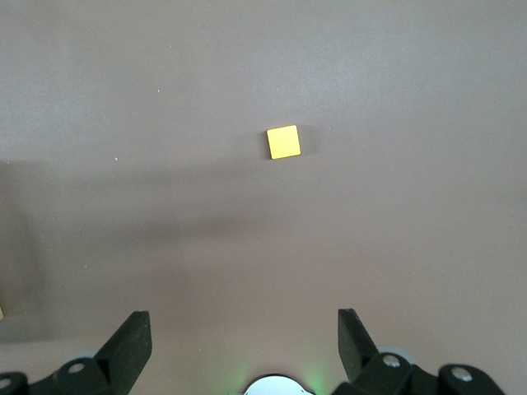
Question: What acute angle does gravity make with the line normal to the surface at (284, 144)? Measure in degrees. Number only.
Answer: 1

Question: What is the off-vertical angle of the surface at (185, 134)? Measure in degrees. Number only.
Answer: 90

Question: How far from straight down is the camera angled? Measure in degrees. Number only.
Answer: 14

